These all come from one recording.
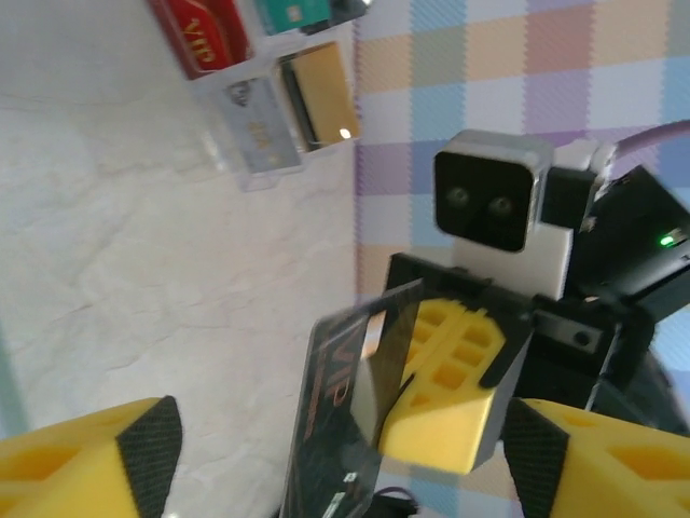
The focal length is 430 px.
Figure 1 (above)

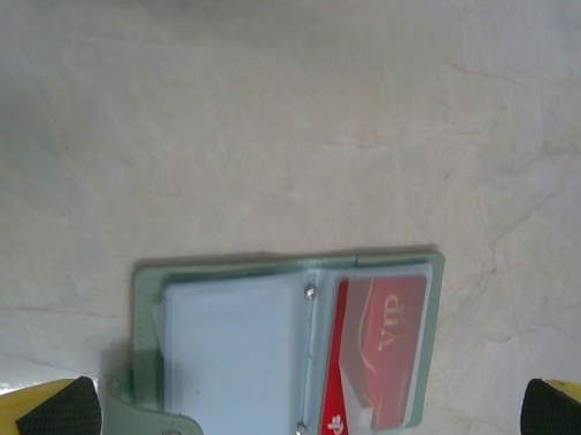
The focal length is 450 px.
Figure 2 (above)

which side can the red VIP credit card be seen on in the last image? right
